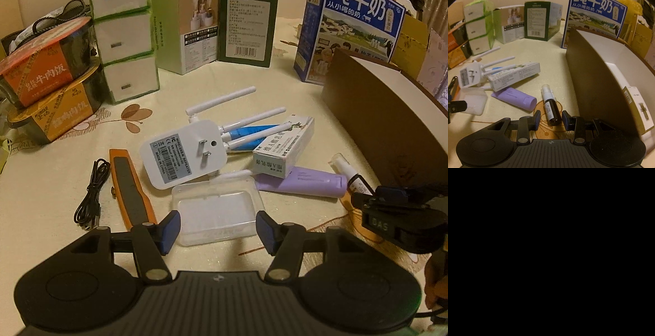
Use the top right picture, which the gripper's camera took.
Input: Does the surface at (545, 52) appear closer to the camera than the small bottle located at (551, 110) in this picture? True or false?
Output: False
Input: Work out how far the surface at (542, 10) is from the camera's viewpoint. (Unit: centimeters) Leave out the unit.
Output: 31.5
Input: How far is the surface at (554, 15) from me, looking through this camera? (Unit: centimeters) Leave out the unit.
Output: 38.4
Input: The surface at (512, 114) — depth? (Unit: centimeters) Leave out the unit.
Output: 17.6
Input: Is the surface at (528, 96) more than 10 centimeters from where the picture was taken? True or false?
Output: True
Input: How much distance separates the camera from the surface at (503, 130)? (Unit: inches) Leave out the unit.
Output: 2.5
